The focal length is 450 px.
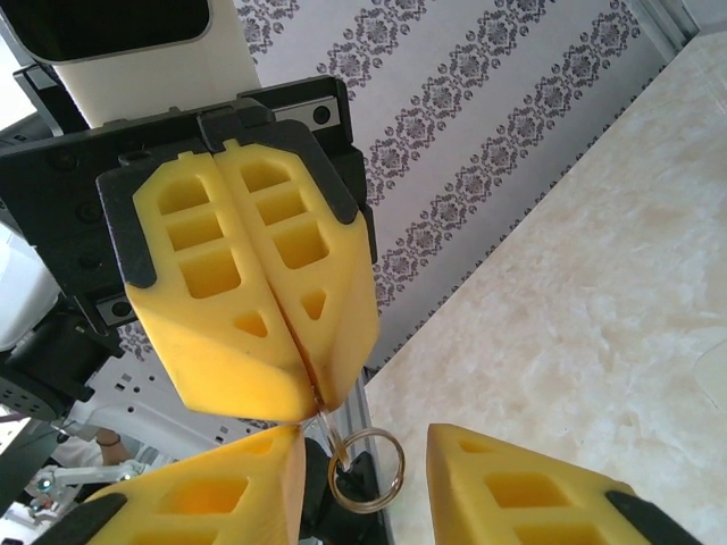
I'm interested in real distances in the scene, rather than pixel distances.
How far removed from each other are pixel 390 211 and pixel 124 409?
1.557 feet

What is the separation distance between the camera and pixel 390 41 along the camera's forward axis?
2.112ft

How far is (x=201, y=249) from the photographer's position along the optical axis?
90mm

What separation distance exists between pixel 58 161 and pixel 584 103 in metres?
0.768

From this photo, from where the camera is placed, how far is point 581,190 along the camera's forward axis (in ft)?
1.982

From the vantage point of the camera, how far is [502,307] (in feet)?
1.913

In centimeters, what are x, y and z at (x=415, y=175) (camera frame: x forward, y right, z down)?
(71.3, 8.2, -16.3)

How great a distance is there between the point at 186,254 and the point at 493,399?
0.459 m

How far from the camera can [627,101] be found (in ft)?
2.317

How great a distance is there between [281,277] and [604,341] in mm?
417

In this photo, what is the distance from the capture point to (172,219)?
0.094 m

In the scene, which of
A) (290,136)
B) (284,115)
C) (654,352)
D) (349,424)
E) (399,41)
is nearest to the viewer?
(290,136)

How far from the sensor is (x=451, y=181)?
2.368ft

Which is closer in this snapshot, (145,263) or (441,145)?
(145,263)

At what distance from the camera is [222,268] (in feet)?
0.299

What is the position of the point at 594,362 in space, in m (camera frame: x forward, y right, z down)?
(0.414, 0.216, 0.080)

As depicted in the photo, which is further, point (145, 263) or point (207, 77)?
point (207, 77)

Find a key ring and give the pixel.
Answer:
[399, 464]
